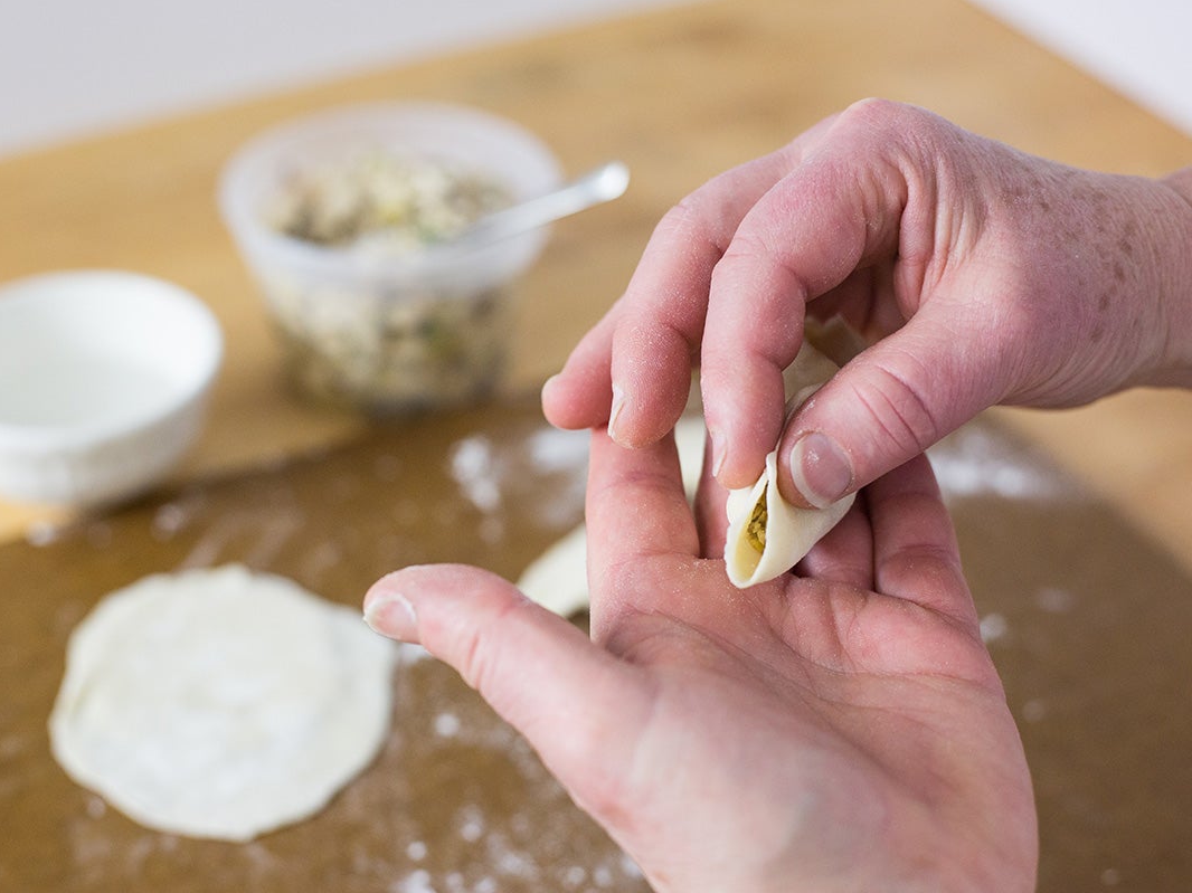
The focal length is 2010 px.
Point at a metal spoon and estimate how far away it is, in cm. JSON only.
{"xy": [548, 206], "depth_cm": 62.2}
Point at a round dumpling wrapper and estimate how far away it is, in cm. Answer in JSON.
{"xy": [220, 703], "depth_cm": 55.8}
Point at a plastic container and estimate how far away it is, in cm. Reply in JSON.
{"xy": [386, 293], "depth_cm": 60.3}
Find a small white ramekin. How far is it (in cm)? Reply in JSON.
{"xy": [67, 386], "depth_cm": 63.1}
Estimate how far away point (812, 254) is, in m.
0.44
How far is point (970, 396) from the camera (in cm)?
43.5
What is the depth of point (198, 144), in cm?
76.5
